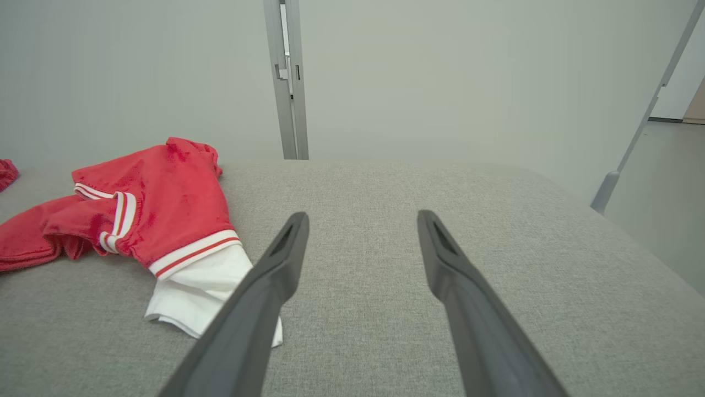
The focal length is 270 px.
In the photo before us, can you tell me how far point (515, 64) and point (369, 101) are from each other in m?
0.380

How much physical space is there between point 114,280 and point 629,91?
3.710 ft

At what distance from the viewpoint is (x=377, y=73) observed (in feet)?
2.286

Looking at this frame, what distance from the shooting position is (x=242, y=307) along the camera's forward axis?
66 millimetres

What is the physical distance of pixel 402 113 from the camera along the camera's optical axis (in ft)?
2.446

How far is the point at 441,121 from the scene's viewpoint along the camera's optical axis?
754mm

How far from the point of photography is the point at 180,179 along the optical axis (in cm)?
31.0

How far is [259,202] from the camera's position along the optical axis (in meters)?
0.351

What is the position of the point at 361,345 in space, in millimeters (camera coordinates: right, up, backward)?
(7, -111, -202)

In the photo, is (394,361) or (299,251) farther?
(394,361)

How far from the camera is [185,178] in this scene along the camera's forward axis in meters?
0.315

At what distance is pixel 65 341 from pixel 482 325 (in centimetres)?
29.6

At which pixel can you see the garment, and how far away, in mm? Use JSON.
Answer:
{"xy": [160, 193], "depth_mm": 283}

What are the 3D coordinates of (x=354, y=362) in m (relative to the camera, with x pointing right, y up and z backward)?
(0.002, -0.118, -0.192)

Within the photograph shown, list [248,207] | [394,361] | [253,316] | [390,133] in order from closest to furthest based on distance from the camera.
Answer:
[253,316], [394,361], [248,207], [390,133]

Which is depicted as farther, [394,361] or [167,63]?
[167,63]

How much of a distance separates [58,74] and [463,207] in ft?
3.528

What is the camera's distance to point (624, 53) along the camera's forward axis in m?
0.656
